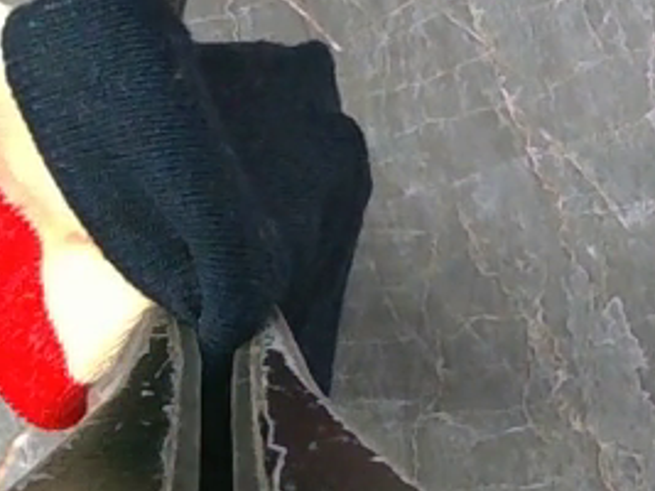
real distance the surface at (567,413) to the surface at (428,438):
0.038 metres
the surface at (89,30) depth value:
0.116 metres
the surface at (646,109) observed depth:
0.314 metres
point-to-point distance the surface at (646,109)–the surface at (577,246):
0.048 metres
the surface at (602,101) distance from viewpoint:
0.315 metres
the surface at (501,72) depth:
0.316 metres
